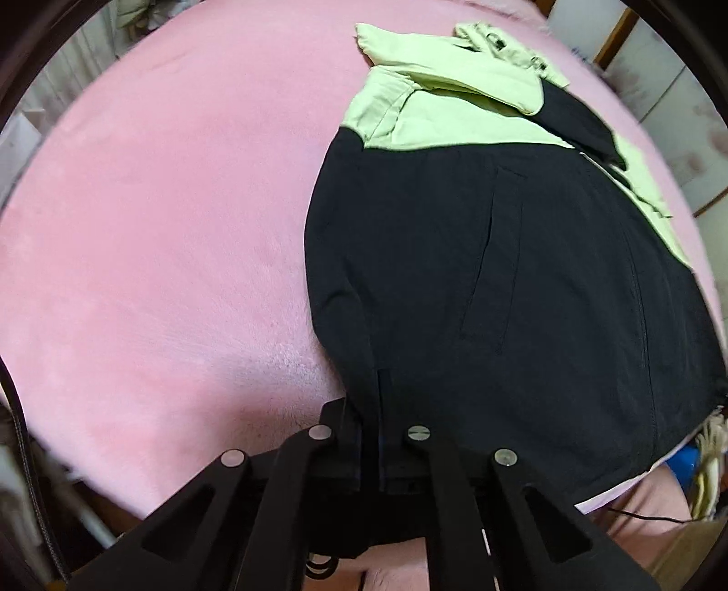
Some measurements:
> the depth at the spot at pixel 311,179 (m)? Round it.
About 0.17 meters from the camera.
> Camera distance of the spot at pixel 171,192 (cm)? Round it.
Roughly 17 centimeters.
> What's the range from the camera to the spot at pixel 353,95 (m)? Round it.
Somewhere near 0.21 meters.
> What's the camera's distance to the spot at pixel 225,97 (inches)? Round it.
It's about 8 inches away.
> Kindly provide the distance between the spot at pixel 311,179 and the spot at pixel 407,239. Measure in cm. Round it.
About 8 centimeters.
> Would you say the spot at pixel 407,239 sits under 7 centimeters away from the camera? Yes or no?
No
